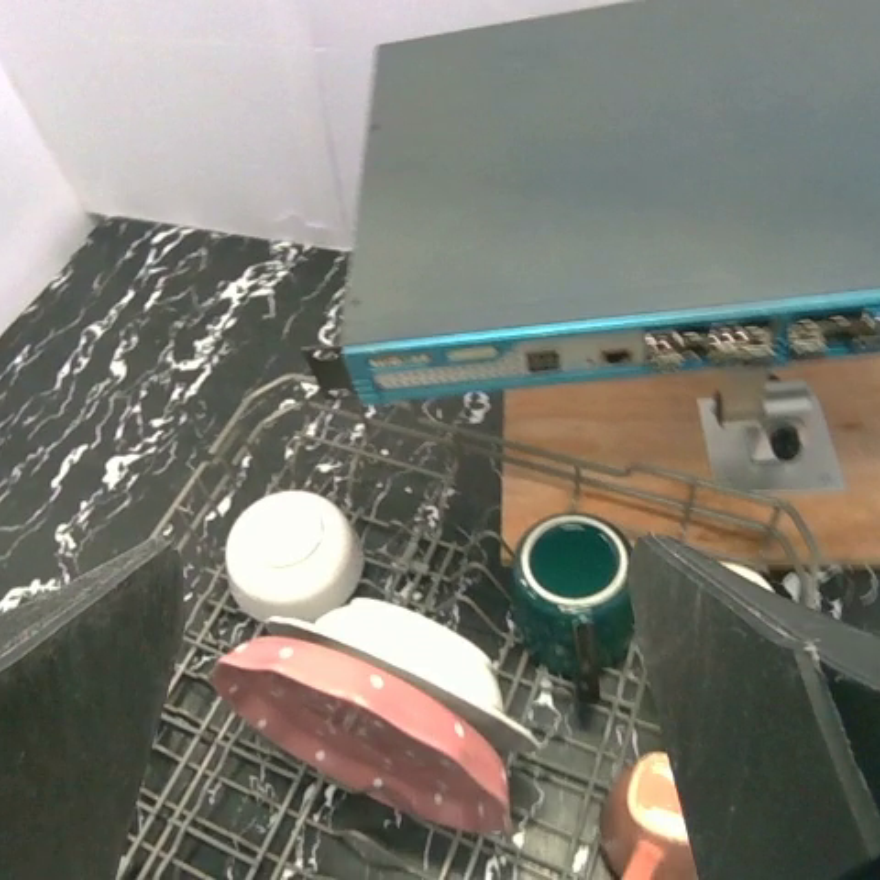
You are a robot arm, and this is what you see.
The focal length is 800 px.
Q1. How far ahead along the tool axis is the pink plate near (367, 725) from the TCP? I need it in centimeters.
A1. 7.9 cm

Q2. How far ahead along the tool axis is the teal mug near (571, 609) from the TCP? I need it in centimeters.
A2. 16.4 cm

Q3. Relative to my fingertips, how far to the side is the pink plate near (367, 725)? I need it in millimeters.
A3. 25 mm to the left

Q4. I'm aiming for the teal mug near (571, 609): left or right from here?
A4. right

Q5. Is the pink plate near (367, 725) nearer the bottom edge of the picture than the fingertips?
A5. yes

